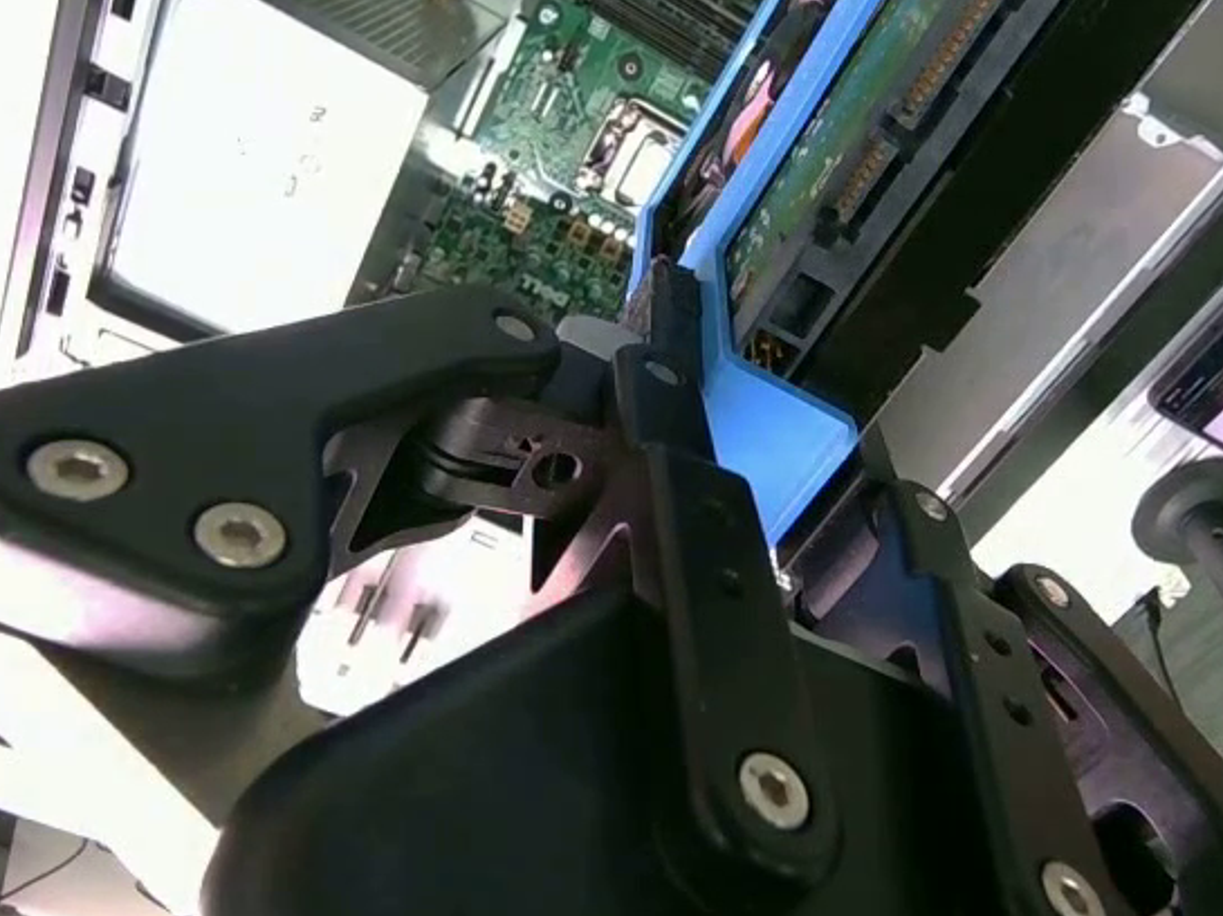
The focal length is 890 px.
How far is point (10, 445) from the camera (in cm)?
6.5
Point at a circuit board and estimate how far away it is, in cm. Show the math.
Pixel: (580, 77)
Opposite edges: (536, 183), (625, 35)
Span in the image = sqrt((625 - 536)^2 + (183 - 35)^2) = 173 px
Actual span: about 8.1 cm
Distance from the camera = focal length * actual span / span in the image = 890 * 8.1 / 173 = 41.7 cm
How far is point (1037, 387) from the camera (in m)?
0.33
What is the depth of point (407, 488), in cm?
10.7
